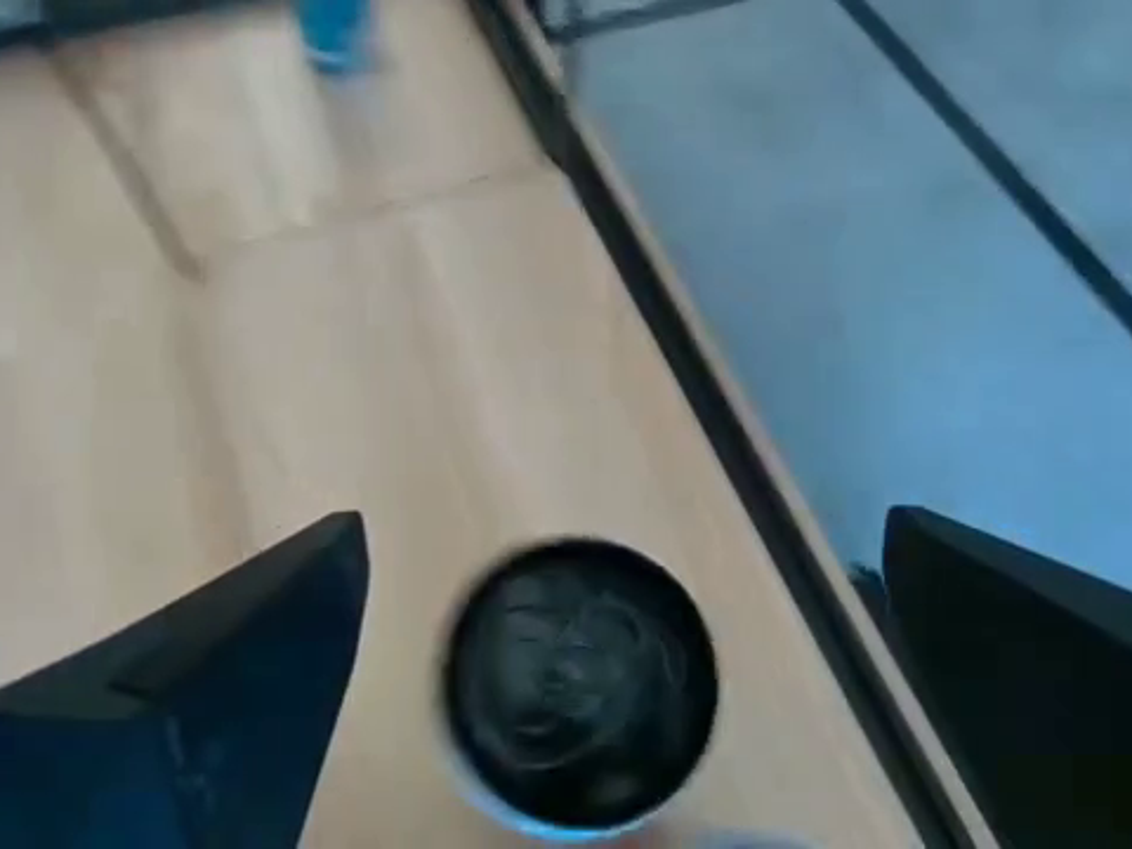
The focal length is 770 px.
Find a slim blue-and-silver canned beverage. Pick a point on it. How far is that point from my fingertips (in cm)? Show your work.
Where the fingertips would meet: pixel (619, 558), depth ≈ 10.9 cm
Slim blue-and-silver canned beverage: pixel (326, 45), depth ≈ 49.4 cm
Forward = object depth - fingertip depth = 49.4 - 10.9 = 38.5 cm
Right of the fingertips ≈ -15.3 cm
Down from the fingertips ≈ -26.8 cm
Total distance = √(forward² + right² + down²) = √(38.5² + (-15.3)² + (-26.8)²) = 49.3 cm
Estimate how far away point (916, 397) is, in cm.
124.4
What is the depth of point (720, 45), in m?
1.669
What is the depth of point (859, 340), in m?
1.295
